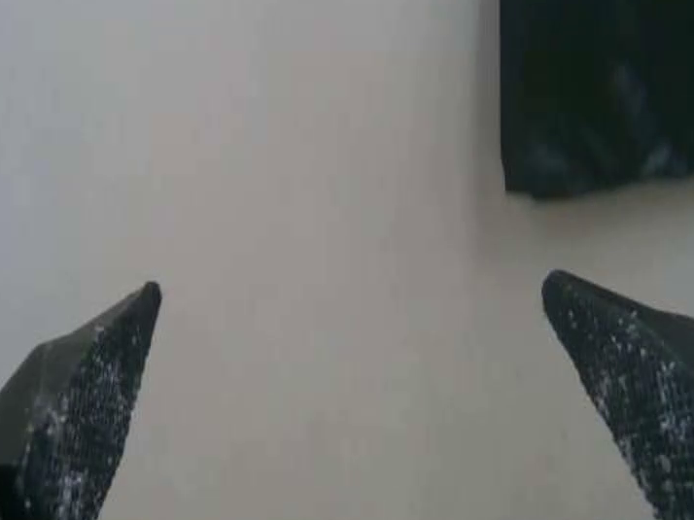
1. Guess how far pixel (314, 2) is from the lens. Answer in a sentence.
Pixel (314, 2) lies at roughly 43.2 centimetres from the camera.
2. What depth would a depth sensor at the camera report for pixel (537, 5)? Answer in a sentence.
From the lens, pixel (537, 5) is about 39.3 centimetres away.
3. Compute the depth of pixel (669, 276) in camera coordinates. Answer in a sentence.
Pixel (669, 276) has a depth from the camera of 52.0 centimetres.
